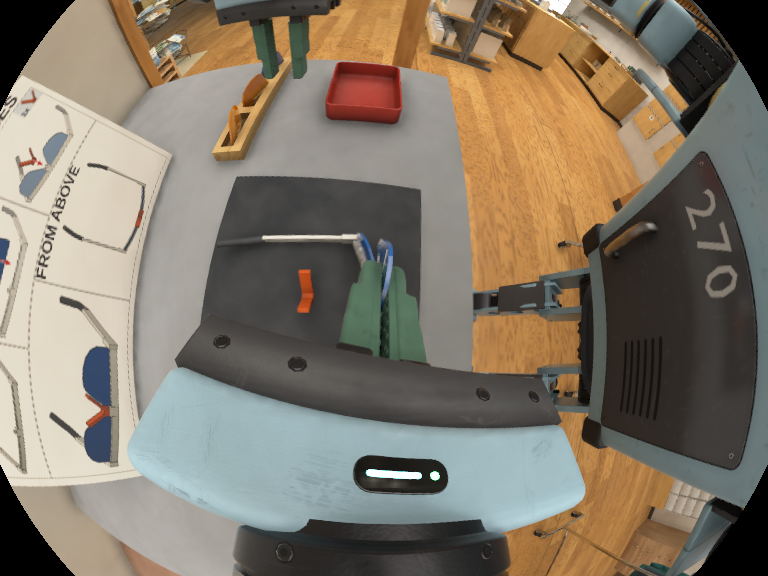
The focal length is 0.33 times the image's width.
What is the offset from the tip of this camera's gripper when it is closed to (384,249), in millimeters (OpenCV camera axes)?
(2, -16, -9)

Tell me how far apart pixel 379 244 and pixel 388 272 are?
0.145 ft

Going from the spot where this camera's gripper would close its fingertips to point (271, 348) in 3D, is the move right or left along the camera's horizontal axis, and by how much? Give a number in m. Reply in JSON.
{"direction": "left", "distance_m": 0.026}

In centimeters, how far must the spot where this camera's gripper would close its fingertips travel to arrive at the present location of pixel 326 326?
10.0

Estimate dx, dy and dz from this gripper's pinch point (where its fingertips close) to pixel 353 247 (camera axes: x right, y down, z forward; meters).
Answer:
(-0.028, -0.034, 0.095)

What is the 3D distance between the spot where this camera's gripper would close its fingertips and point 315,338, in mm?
107

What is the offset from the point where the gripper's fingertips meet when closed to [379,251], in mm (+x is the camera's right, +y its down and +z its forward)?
(-1, -17, 10)

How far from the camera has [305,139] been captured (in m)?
0.27

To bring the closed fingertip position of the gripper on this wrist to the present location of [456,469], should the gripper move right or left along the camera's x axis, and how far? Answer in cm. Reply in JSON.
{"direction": "right", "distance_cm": 1.7}

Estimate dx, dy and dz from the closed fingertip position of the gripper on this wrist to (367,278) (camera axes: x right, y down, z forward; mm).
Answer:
(-6, 1, -25)

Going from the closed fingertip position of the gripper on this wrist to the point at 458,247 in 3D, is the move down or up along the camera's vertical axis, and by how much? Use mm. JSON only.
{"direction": "up", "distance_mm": 38}

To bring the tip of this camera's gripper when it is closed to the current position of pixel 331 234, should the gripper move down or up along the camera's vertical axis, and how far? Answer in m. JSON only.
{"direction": "up", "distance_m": 0.047}

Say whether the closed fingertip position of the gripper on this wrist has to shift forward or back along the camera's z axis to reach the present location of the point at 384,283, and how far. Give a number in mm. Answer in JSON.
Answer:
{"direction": "back", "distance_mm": 29}

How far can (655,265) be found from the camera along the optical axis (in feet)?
0.53

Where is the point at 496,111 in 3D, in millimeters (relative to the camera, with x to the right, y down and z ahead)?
(940, -1475, 1626)

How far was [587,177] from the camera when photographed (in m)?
1.67

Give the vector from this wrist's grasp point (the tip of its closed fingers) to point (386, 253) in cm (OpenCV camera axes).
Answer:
(0.3, -1.2, -1.9)

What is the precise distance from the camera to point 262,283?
22.7cm
